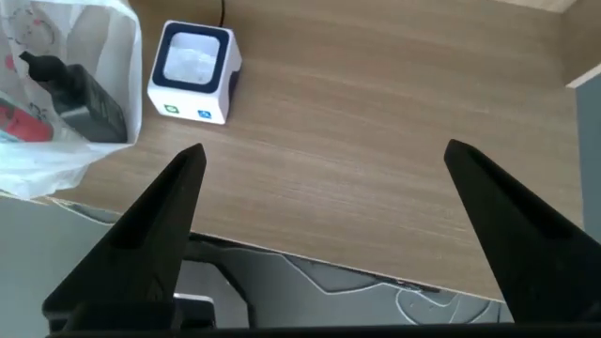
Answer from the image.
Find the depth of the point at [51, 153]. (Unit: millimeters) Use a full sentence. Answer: Measured from the camera, the point at [51, 153] is 347 millimetres away.
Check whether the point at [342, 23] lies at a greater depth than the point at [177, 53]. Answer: yep
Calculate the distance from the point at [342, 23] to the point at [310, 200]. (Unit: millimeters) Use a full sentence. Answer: The direct distance between the point at [342, 23] and the point at [310, 200] works out to 297 millimetres.
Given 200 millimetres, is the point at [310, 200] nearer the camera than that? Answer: nope
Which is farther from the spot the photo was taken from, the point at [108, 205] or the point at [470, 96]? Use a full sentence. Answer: Looking at the point at [108, 205] and the point at [470, 96], the one further back is the point at [470, 96].
